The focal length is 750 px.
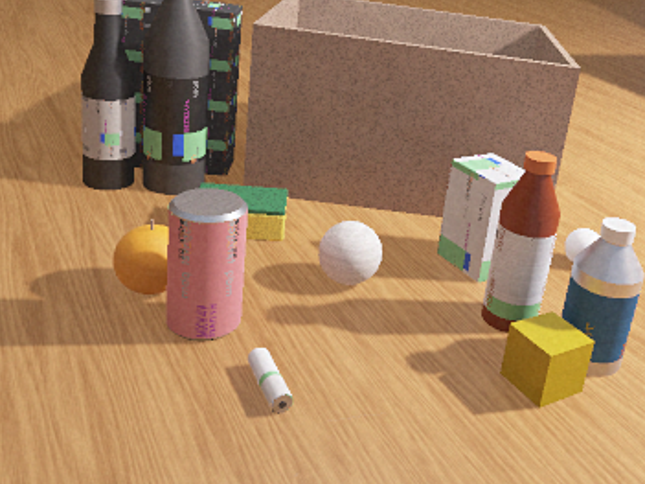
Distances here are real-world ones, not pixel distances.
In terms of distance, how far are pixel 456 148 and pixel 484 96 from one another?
7.5 cm

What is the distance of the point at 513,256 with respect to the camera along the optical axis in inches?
27.79

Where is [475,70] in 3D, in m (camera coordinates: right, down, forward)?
(0.185, -0.208, 0.883)

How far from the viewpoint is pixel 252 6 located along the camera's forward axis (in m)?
2.213

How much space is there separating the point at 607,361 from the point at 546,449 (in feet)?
0.423

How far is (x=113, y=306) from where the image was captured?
738 millimetres

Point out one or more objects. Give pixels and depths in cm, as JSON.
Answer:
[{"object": "bottle", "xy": [605, 295], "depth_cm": 64.8}, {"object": "battery", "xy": [271, 380], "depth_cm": 62.6}, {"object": "can", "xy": [204, 264], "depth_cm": 65.8}]

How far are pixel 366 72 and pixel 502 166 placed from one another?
0.687ft

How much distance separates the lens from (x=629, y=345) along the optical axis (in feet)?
2.411

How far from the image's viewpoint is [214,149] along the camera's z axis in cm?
102.1

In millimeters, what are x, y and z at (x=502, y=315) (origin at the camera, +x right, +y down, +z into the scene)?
(178, 72, 735)

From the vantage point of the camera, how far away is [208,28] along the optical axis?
0.947 meters

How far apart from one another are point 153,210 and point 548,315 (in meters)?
0.487

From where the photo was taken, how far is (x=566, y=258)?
0.895m

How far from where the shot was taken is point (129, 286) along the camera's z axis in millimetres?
739
